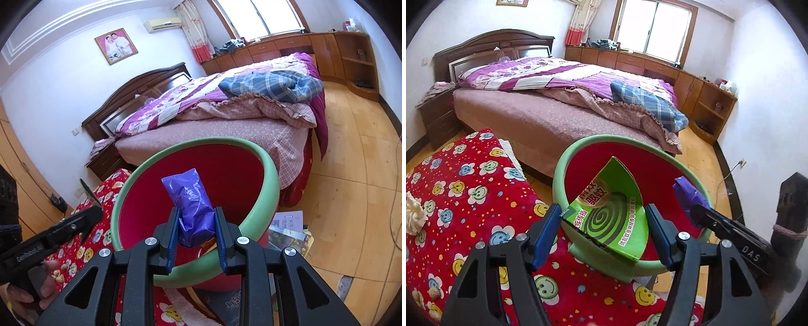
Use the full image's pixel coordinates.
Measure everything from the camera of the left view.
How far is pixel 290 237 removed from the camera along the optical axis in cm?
29.1

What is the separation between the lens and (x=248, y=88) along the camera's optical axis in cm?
44.2

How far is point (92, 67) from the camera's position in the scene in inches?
58.66

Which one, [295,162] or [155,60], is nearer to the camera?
[295,162]

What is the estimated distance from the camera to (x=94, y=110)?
170.4cm

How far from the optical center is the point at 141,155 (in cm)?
116.9

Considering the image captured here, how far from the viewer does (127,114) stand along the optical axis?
1914mm

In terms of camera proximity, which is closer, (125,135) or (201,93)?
(201,93)

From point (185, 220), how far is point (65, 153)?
226.9cm

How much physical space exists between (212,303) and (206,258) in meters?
0.280

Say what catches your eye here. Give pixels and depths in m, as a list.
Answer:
- crumpled purple plastic wrapper (191, 198): 0.120 m

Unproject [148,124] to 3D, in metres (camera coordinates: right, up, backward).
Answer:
(-0.436, 0.410, -1.266)

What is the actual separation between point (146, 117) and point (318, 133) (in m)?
1.595

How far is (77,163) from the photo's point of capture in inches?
64.91

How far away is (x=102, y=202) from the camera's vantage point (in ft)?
1.121

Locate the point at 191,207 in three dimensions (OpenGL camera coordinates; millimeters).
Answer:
(-5, -27, -114)

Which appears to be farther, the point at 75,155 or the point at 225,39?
the point at 225,39

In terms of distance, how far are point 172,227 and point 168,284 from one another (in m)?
0.064
